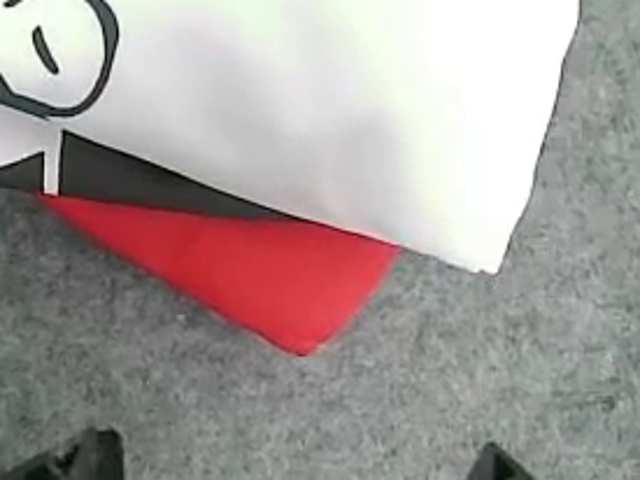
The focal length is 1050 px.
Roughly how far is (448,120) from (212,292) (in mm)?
77

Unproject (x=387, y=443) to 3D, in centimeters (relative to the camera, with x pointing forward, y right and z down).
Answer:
(30.0, 1.9, 5.7)

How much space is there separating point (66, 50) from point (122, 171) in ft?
0.116

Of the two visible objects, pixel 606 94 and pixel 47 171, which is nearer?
pixel 47 171

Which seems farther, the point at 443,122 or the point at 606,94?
the point at 606,94

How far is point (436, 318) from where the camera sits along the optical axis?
308 millimetres

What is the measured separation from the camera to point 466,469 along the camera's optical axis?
0.308 metres

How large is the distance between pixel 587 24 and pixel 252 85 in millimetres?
156

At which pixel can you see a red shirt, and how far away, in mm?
(243, 271), 257 mm

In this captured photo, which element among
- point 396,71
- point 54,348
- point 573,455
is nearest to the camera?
point 396,71

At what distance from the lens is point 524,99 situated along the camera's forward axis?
8.60 inches

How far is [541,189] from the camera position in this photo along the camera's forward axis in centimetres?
32.3

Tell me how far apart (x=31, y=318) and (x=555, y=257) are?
0.509 feet

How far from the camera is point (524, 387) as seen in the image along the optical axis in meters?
0.318

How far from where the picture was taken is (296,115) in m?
0.211

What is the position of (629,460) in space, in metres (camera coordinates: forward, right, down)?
(0.331, 0.091, 0.066)

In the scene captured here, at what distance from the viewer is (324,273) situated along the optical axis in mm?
261

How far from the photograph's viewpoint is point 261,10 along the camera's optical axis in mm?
211
